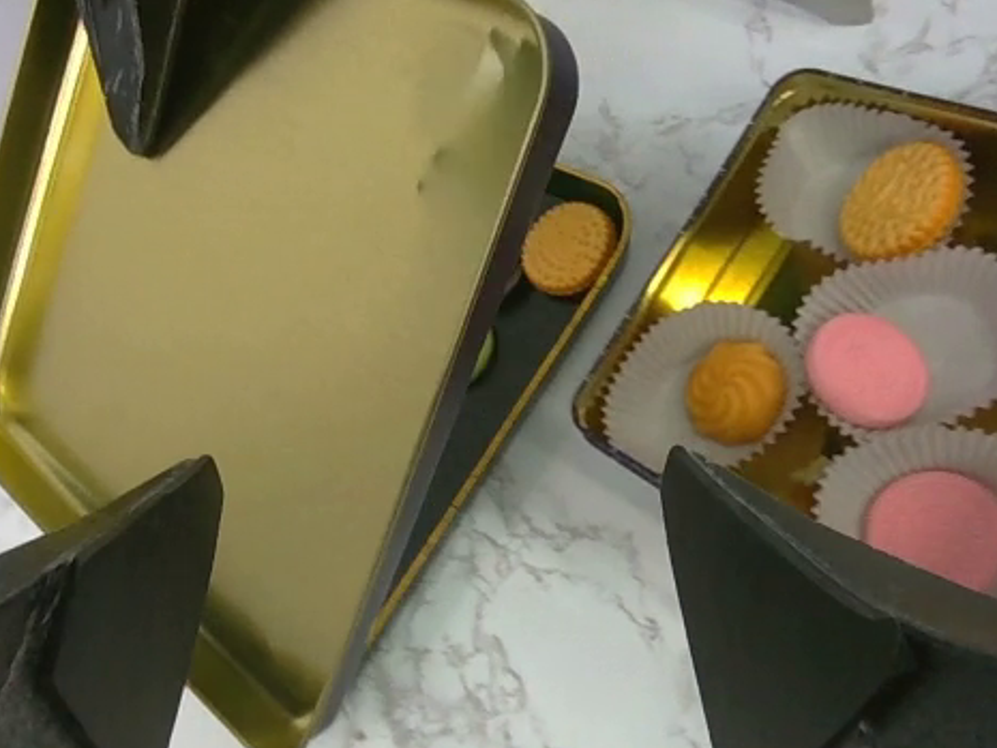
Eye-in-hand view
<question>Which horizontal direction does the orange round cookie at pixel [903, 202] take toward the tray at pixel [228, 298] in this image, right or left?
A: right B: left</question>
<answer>B</answer>
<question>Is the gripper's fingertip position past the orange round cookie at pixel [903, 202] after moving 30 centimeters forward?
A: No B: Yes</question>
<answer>B</answer>
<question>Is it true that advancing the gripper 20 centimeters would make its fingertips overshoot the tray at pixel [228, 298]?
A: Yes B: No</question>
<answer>A</answer>
